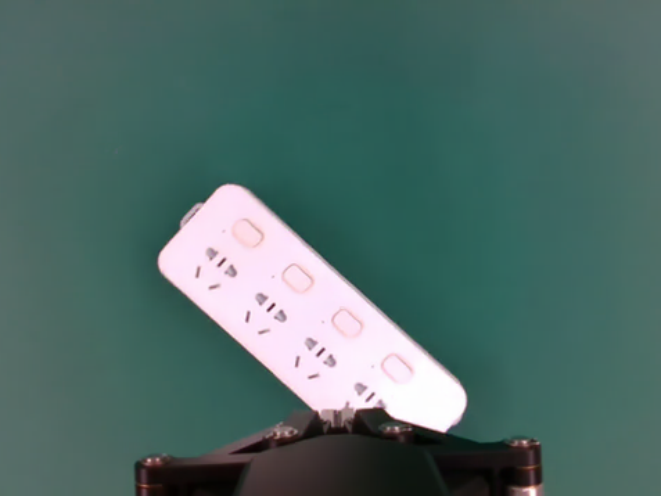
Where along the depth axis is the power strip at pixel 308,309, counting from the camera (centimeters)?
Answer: Approximately 39.3 centimeters.
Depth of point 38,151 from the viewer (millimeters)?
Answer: Approximately 427 millimeters.
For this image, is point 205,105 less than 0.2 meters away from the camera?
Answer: No.
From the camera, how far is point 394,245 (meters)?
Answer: Approximately 0.416 meters.
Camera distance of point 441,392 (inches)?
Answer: Approximately 15.4 inches.
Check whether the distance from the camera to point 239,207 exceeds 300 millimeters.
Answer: Yes.
